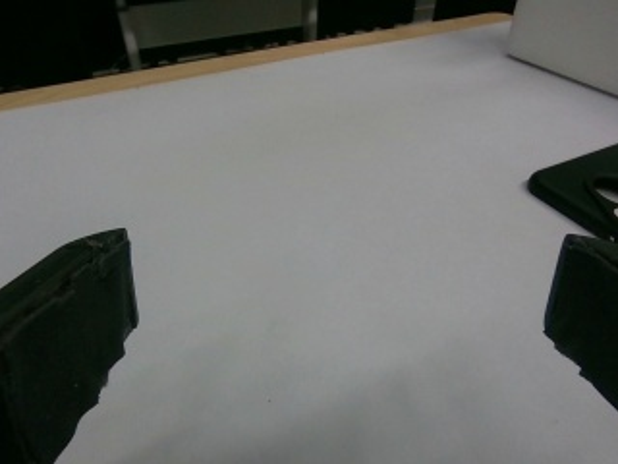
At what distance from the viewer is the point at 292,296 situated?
0.663ft

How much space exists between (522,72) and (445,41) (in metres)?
0.111

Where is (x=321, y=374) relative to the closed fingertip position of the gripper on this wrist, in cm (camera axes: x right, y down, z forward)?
(-0.2, 5.0, 5.8)

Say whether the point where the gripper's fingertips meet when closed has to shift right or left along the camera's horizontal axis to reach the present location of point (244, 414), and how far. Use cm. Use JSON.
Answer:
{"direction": "left", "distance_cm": 3.2}

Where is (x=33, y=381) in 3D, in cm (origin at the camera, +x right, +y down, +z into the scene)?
(-3.9, 2.1, 5.9)

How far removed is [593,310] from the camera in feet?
0.272

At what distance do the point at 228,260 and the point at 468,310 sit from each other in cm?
12.1

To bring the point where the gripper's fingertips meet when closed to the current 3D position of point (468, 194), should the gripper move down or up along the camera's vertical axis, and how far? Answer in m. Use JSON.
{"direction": "up", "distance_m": 0.032}

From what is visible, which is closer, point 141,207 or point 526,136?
point 141,207

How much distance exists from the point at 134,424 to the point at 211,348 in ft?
0.133

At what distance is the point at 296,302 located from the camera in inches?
7.86

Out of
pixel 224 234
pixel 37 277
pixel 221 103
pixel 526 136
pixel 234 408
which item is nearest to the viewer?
pixel 37 277

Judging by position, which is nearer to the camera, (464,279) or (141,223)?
(464,279)

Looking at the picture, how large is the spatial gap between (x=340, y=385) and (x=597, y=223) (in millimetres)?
179

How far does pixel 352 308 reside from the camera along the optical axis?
0.198 metres

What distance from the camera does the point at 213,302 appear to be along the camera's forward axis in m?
0.198

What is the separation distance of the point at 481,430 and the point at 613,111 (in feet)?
1.114

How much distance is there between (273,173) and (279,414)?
165 millimetres

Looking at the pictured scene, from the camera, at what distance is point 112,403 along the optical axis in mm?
160

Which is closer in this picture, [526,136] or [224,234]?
[224,234]

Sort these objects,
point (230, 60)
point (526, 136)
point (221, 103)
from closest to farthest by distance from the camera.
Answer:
1. point (526, 136)
2. point (221, 103)
3. point (230, 60)

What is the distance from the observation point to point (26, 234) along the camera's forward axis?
23.0cm

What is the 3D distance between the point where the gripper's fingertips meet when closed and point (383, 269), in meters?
0.109

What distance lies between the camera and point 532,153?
0.309 meters

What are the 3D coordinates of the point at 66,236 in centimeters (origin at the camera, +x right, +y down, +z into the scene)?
(-13.5, 0.3, 23.0)

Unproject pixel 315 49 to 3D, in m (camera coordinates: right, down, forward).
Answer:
(0.008, -0.228, 0.524)

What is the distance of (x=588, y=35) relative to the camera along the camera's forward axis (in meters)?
0.383
